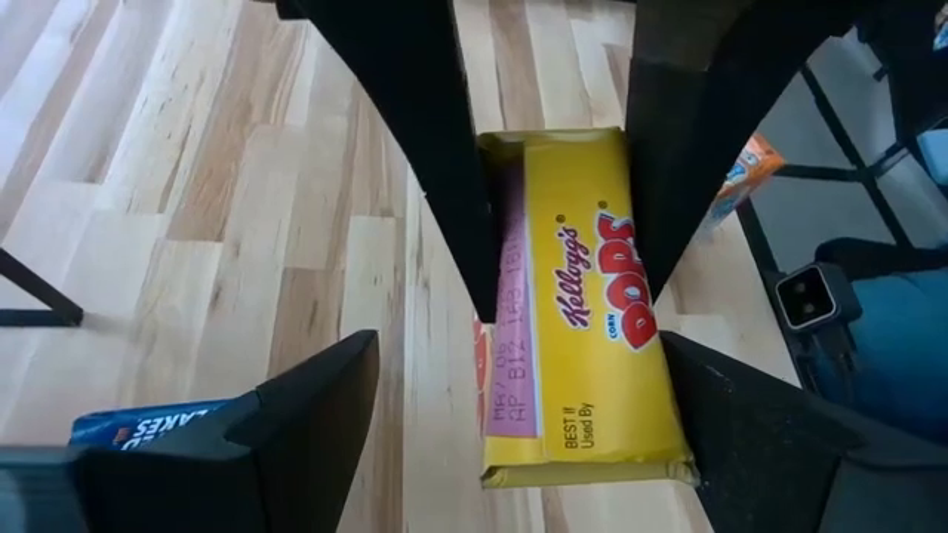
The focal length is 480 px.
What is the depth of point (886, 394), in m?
0.666
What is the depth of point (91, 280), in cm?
31.6
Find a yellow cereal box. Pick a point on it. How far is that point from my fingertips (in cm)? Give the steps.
Where the fingertips would meet: at (521, 354), depth ≈ 11.0 cm
Yellow cereal box: at (581, 415), depth ≈ 8.1 cm
Ahead = object depth - fingertip depth = 8.1 - 11.0 = -2.9 cm
Right of the fingertips ≈ 0.7 cm
Down from the fingertips ≈ 0.5 cm
Total distance = √(ahead² + right² + down²) = √((-2.9)² + 0.7² + 0.5²) = 3.0 cm
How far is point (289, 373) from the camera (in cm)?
8.1
